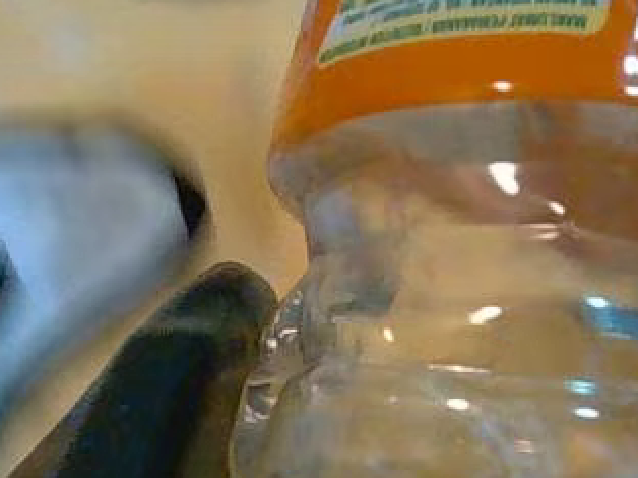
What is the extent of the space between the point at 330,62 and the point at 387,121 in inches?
0.40

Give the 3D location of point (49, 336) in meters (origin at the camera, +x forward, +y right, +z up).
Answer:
(0.150, -0.047, -0.017)

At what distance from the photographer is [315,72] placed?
3.15 inches

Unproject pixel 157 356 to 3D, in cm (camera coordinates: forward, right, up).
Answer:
(7.7, -1.4, -1.1)

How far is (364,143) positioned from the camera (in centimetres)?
7.6

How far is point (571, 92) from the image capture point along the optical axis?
0.066 meters

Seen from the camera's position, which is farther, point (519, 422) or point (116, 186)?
point (116, 186)

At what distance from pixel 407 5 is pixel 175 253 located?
9.3 cm

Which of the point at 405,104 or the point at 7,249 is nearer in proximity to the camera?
the point at 405,104

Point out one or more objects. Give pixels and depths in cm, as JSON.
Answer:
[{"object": "bottle", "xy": [519, 426], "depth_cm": 7.1}]

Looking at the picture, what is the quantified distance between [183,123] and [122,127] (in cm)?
1.2

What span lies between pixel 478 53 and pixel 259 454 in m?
0.042

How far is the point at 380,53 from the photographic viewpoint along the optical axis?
7.4 centimetres

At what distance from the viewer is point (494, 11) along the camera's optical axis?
69mm

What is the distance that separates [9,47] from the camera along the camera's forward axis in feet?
0.630

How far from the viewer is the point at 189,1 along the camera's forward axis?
0.194m

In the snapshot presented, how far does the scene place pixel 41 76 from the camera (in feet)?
0.606
